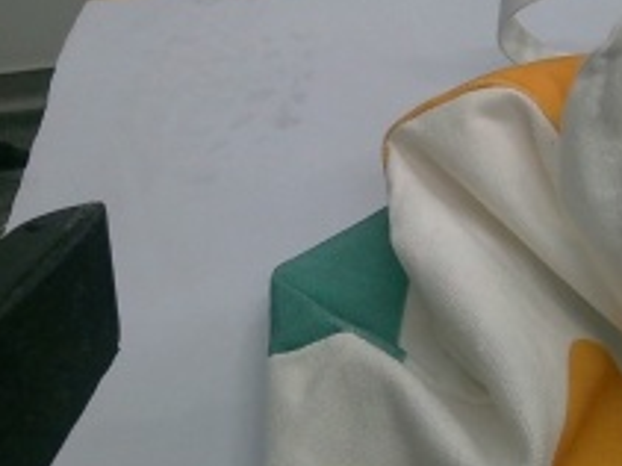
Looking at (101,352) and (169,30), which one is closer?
(101,352)

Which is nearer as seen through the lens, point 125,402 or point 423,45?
point 125,402

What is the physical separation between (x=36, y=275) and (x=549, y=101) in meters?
0.16

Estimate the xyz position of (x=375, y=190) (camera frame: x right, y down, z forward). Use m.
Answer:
(0.027, -0.018, 0.266)

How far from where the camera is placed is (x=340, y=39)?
0.37 meters

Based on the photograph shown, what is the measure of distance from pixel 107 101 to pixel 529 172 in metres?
0.23

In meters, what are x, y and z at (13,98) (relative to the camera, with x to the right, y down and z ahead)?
(-0.686, -0.310, 1.476)

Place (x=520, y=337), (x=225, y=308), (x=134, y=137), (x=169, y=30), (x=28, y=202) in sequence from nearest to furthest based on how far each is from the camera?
(x=520, y=337) < (x=225, y=308) < (x=28, y=202) < (x=134, y=137) < (x=169, y=30)

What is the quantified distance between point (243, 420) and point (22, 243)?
12.1cm

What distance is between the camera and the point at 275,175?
10.92 inches

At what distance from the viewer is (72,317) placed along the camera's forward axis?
85 millimetres

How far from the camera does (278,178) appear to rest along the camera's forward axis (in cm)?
27.6

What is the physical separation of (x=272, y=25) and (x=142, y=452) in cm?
27.8

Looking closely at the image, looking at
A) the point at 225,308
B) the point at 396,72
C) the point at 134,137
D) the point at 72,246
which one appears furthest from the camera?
the point at 396,72

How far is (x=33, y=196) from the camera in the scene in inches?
10.83

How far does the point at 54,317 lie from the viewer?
0.263ft

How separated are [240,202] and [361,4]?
20.3cm

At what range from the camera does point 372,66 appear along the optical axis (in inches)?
13.52

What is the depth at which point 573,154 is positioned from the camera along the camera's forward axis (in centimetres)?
16.0

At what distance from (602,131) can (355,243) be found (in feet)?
0.29

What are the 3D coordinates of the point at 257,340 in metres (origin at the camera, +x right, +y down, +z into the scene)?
(-0.017, 0.035, 0.212)

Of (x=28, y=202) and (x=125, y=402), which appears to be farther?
(x=28, y=202)

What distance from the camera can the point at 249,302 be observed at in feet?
0.74
